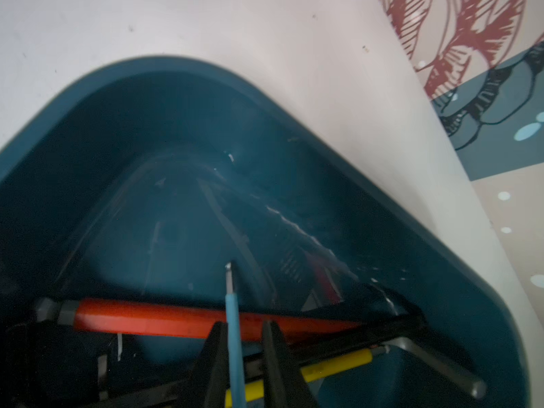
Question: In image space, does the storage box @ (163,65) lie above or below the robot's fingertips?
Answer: The storage box @ (163,65) appears above the robot's fingertips in the camera image.

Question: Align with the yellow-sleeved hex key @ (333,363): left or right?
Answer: That's right.

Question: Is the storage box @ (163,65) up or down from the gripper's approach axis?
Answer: Shift up.

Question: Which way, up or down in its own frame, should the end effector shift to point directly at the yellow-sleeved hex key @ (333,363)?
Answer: You'd move down.

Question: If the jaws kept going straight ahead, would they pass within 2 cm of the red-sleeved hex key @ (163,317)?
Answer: No

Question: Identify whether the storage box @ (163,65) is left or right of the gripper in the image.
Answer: Left, no doubt.

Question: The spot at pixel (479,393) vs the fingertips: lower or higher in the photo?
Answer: In the photo, the spot at pixel (479,393) appears lower than the fingertips.

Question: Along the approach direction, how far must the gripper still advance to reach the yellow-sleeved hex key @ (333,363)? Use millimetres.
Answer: Roughly 19 mm ahead of the tips.

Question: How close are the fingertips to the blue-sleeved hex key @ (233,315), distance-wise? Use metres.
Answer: My estimate: 0.012 m.

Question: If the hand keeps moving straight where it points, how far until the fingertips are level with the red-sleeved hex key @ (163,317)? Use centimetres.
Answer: Around 1.6 cm forward.

